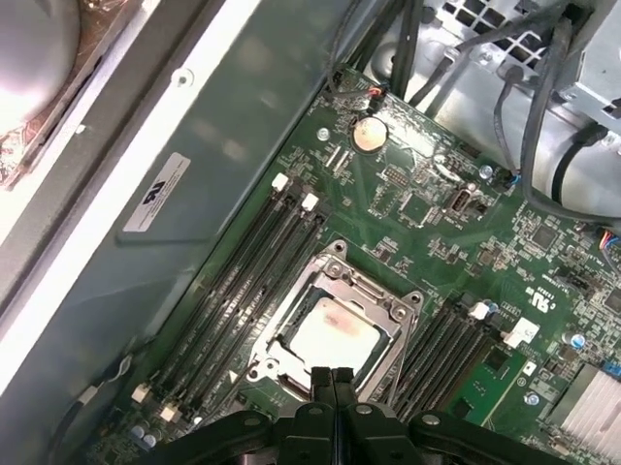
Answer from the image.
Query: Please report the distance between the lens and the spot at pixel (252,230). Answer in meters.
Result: 0.233 meters
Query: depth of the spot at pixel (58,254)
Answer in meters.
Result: 0.087 meters
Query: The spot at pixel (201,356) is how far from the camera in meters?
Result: 0.234 meters
